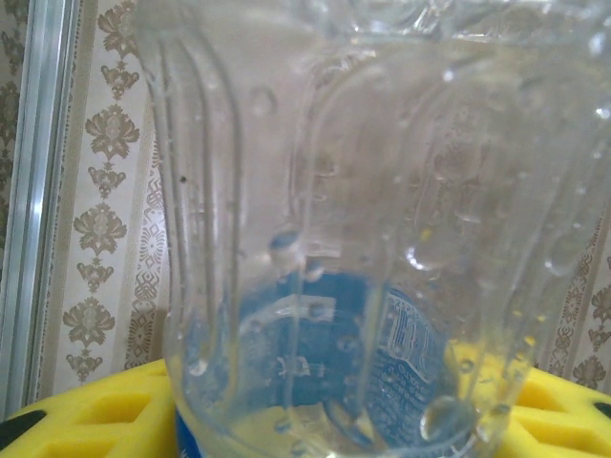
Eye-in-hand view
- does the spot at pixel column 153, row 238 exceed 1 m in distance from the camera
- no
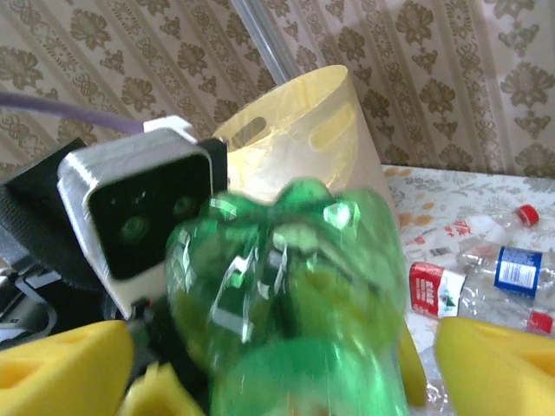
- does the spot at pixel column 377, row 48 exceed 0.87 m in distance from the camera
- no
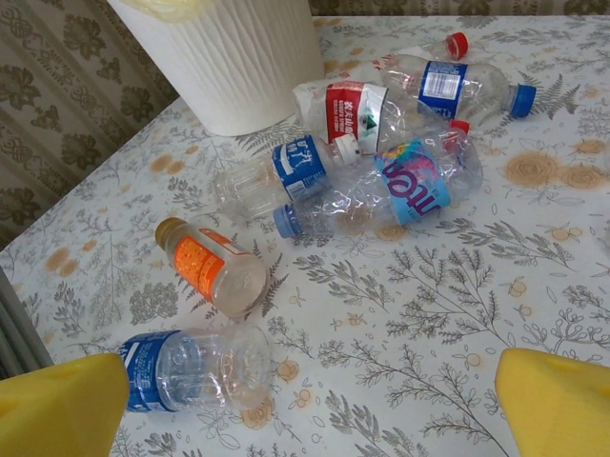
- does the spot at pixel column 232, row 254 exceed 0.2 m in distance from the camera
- yes
